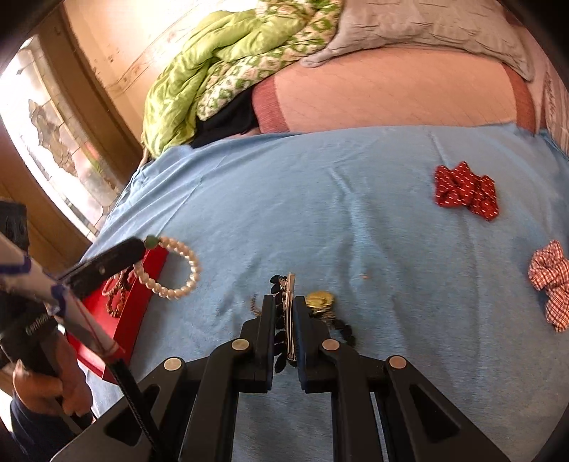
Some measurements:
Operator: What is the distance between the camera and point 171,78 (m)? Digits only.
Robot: 0.480
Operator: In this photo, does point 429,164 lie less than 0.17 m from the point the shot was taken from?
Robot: nope
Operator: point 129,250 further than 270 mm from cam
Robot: nope
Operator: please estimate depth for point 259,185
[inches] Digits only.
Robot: 14.5
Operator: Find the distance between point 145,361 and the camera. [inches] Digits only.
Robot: 8.2
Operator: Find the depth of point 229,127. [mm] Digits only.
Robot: 596
